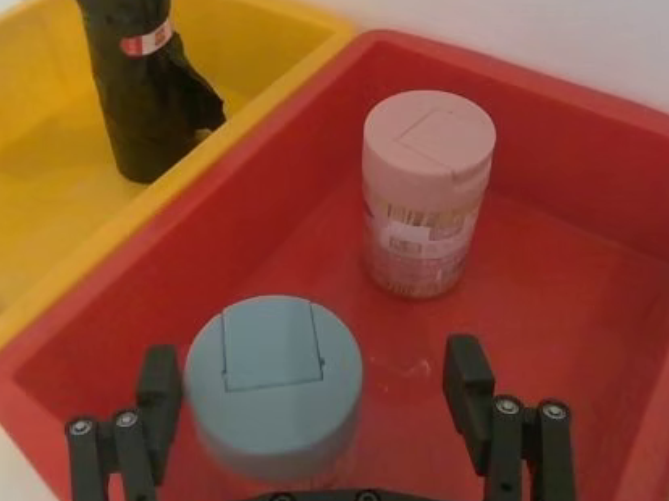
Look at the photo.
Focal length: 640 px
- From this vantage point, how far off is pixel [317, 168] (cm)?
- 30.8cm
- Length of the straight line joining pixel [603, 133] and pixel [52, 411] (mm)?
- 243mm
